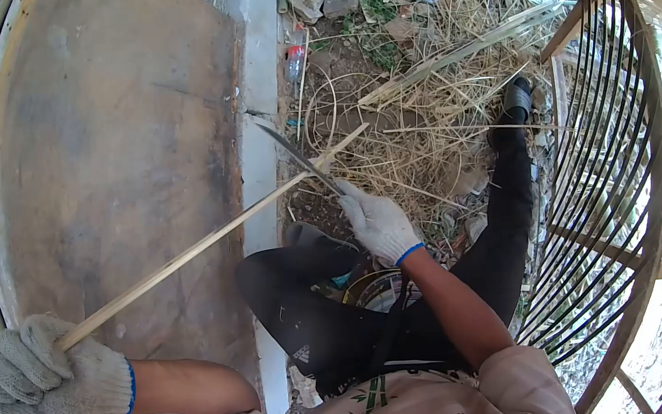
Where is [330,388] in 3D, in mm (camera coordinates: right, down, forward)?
(7, 365, 478)

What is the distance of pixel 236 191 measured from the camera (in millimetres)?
701

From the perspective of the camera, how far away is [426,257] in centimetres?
40.9

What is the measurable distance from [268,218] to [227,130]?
31.1 centimetres

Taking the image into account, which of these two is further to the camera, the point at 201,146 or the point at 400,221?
the point at 201,146

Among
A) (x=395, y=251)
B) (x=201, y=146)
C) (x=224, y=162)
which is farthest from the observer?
(x=224, y=162)

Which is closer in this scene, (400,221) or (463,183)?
(400,221)

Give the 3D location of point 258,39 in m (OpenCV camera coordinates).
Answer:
(-0.220, -0.526, 0.750)

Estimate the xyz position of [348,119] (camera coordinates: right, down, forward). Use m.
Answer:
(0.058, -0.277, 0.865)

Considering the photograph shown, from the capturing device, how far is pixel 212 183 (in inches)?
24.68

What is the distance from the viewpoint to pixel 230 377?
28.1cm

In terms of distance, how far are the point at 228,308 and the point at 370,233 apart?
1.485 ft

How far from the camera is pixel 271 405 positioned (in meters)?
0.807

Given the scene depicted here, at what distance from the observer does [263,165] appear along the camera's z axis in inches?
32.16

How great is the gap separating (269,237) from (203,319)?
0.360 m

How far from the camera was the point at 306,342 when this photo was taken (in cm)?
49.7

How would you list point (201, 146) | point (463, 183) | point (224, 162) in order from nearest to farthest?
point (201, 146) → point (224, 162) → point (463, 183)

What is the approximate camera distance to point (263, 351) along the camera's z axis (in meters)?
0.786

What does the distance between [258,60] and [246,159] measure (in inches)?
12.73

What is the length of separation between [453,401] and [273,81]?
0.946 meters

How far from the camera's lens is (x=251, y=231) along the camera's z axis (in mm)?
763

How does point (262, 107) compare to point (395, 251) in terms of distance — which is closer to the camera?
point (395, 251)

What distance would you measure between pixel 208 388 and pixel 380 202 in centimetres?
36.4
